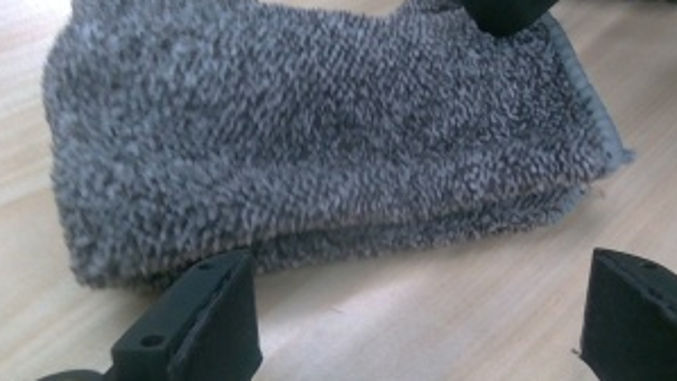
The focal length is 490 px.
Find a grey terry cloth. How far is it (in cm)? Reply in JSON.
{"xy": [304, 134], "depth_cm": 12.2}
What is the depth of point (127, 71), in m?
0.114
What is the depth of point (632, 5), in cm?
23.3
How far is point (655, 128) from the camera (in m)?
0.193
